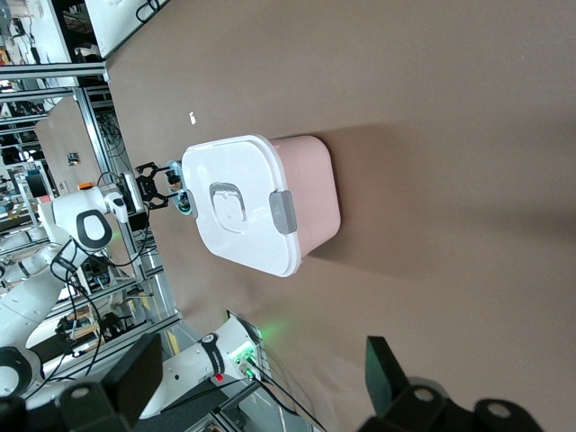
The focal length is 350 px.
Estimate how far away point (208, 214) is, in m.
0.728
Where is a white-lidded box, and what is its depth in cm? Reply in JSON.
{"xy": [265, 198], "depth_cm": 54.9}
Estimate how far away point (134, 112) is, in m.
1.318
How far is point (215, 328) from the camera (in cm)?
138.4
